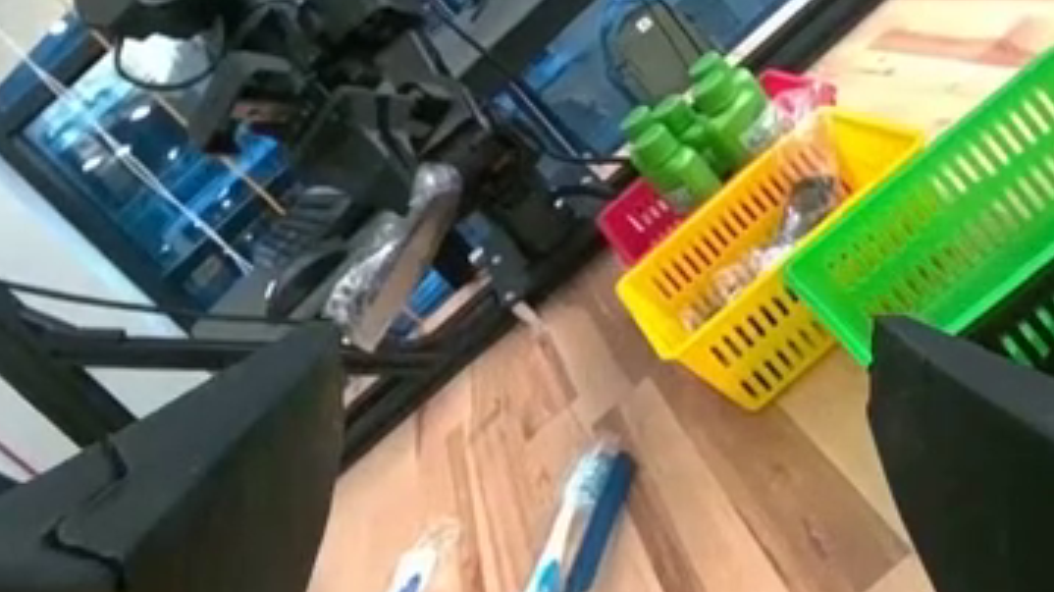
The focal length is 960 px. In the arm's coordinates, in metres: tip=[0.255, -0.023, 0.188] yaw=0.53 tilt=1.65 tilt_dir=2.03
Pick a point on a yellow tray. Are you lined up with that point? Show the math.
Yellow tray: pixel (758, 346)
Going straight down, the gripper lands: below the image
Error right in the image ~ -0.018 m
Error up in the image ~ 0.298 m
Image right, in the arm's axes = (cos(yaw), sin(yaw)) = (cos(0.53), sin(0.53)) = (0.863, 0.506)
Image up, in the arm's axes = (-sin(yaw), cos(yaw)) = (-0.506, 0.863)
Move = error right * image right + error up * image up = -0.018 * (0.863, 0.506) + 0.298 * (-0.506, 0.863) = (-0.166, 0.248) m
Target = tip + move = (0.255, -0.023) + (-0.166, 0.248) = (0.089, 0.225) m
Distance to move = sqrt((-0.166)**2 + 0.248**2) = 0.298 m
Lined up (within 0.02 m)? 0.298 >= 0.02, so no
